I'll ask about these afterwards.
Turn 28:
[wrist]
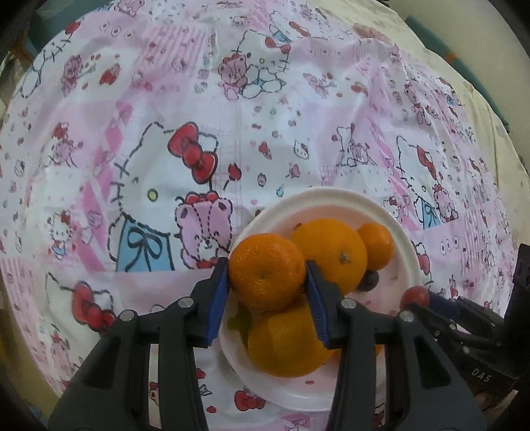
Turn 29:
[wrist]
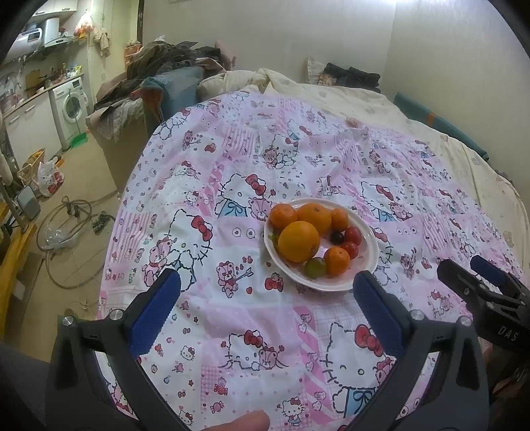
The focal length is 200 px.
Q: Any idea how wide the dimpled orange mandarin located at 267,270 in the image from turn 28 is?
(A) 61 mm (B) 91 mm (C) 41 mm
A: (C)
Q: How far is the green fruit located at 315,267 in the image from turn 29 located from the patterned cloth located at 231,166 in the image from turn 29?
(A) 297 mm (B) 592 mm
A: (A)
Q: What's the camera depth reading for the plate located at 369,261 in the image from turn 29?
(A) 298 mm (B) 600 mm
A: (A)
